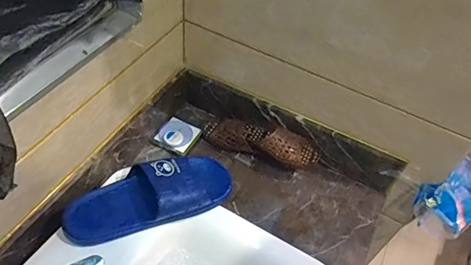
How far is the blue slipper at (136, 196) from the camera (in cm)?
63.8
